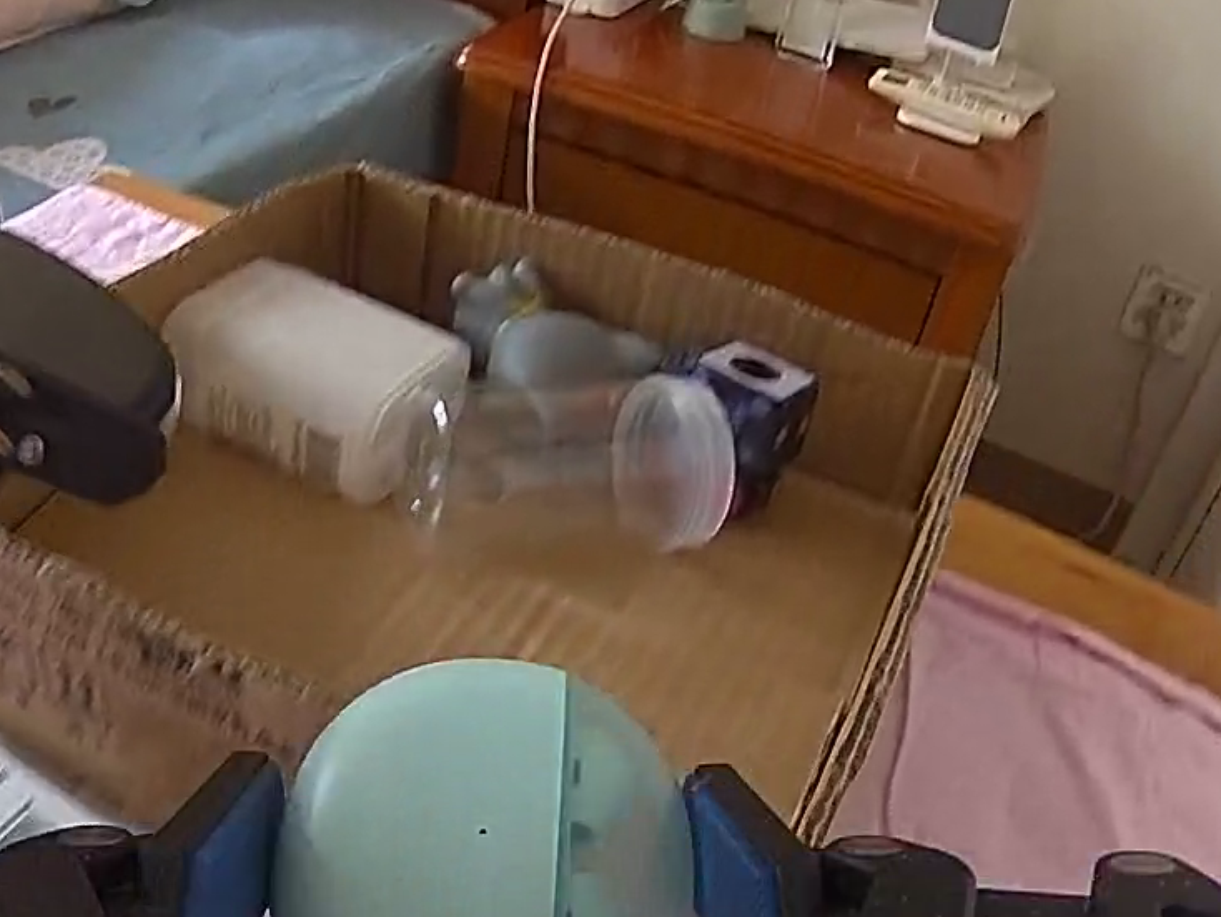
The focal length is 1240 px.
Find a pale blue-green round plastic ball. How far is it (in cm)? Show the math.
Location: (484, 849)
Edges: (273, 883), (691, 883)
Span in pixels = 691 - 273 = 418 px
Actual span: about 4.5 cm
Distance = focal length * actual span / span in pixels = 1240 * 4.5 / 418 = 13.3 cm
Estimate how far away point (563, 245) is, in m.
0.44
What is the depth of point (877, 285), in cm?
94.1
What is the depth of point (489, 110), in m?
1.00
